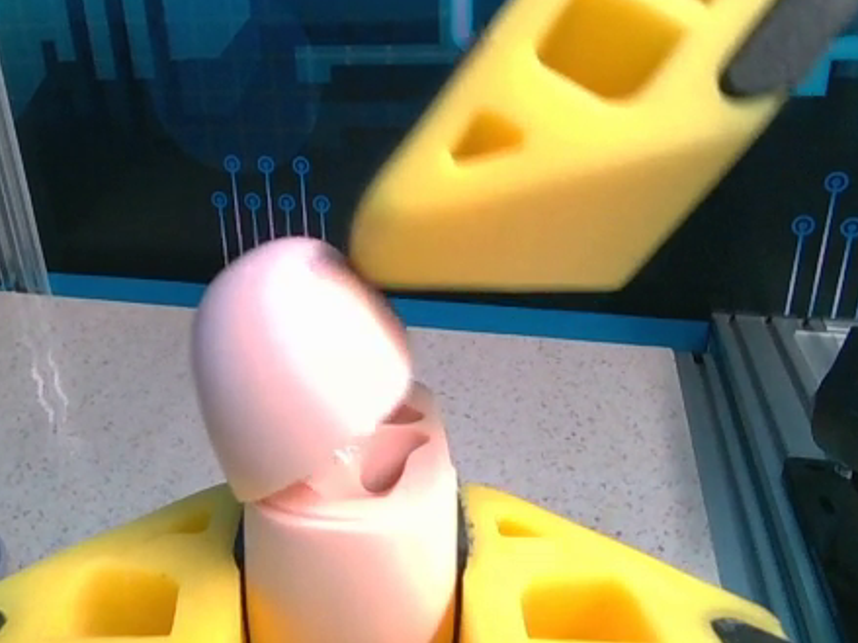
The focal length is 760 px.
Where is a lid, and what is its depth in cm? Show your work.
Pixel: (301, 364)
Endpoints: (202, 416), (380, 296)
Apparent size = sqrt((380 - 202)**2 + (416 - 296)**2) = 215 px
Real size ~ 2.1 cm
Depth = focal length * real size / apparent size = 760 * 2.1 / 215 = 7.4 cm
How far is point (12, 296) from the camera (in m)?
0.81
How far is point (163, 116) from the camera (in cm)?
76.1
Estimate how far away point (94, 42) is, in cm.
74.8
